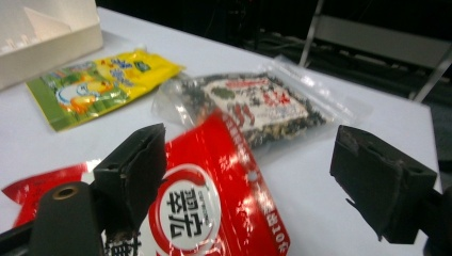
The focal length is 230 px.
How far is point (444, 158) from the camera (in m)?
1.153
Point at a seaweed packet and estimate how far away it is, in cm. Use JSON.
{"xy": [79, 92], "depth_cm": 31.4}
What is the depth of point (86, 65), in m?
0.366
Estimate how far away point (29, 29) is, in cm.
44.3
